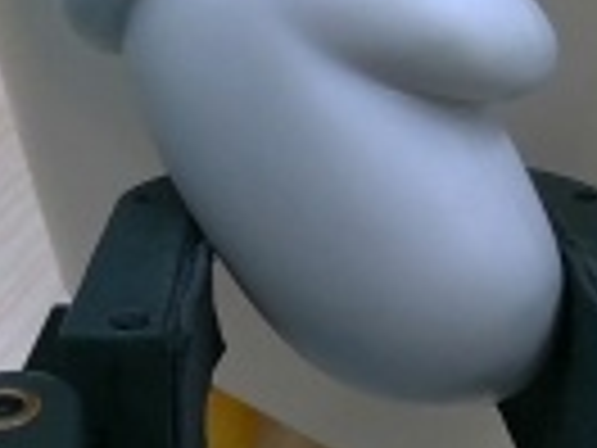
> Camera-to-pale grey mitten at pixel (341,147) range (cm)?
8.4
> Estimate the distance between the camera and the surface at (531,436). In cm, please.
9.6
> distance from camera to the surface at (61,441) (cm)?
6.7
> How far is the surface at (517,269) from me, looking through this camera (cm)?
8.7
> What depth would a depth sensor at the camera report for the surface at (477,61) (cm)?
8.2
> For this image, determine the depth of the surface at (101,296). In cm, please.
8.2
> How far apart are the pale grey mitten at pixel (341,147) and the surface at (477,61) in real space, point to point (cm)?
1.3
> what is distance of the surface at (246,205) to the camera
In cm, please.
8.8
